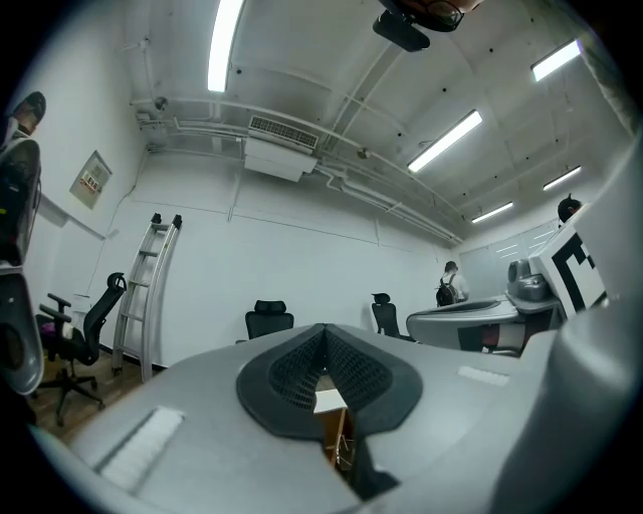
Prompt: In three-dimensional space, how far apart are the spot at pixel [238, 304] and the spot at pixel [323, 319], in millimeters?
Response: Somewhere around 386 mm.

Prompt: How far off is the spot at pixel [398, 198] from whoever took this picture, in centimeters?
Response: Roughly 100.3 cm from the viewpoint.

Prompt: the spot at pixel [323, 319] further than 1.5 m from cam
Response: No.

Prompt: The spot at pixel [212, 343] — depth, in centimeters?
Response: 46.0 cm.

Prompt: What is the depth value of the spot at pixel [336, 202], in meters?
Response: Close to 0.939 m.

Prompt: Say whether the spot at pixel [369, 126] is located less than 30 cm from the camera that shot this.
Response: No.

